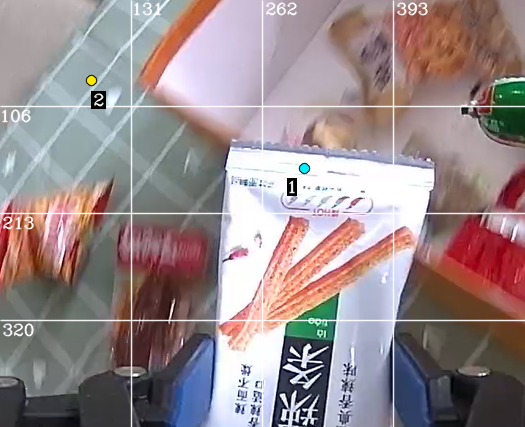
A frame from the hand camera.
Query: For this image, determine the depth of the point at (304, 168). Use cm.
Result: 14.5 centimeters.
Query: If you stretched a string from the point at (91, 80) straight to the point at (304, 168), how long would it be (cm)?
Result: 35.7 centimeters.
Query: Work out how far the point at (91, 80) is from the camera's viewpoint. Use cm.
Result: 45.5 centimeters.
